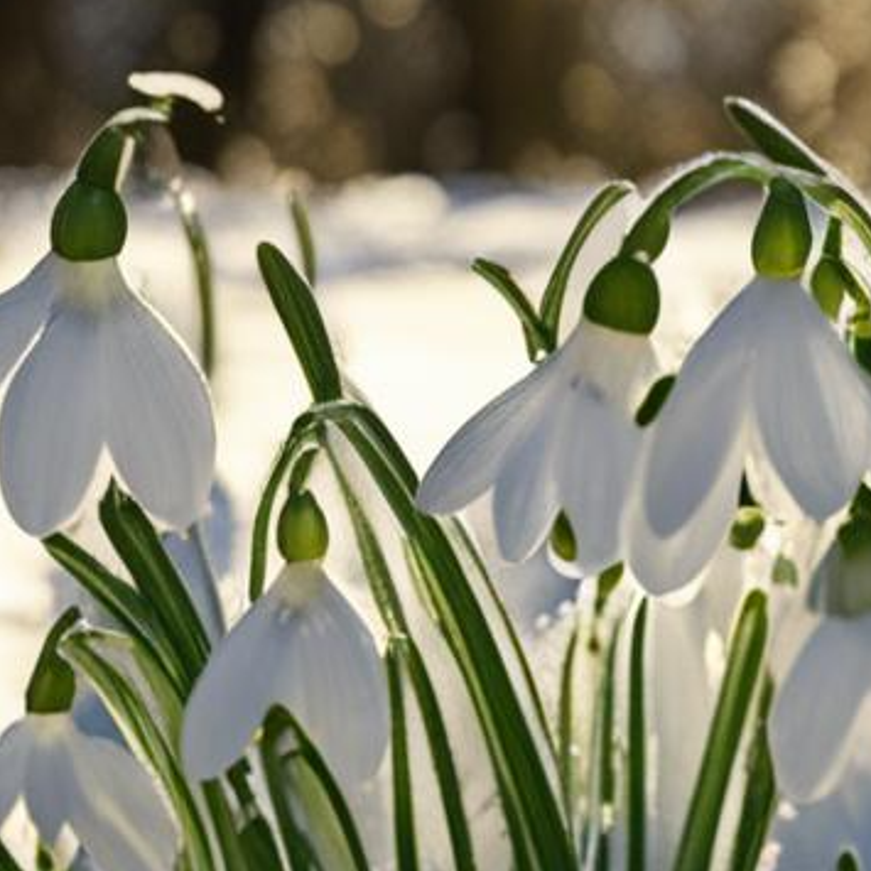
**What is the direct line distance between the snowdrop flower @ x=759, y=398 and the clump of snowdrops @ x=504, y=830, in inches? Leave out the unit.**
2.6

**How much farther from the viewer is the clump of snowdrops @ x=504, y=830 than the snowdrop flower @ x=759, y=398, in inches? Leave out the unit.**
2.1

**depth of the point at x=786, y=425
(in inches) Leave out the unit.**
10.6

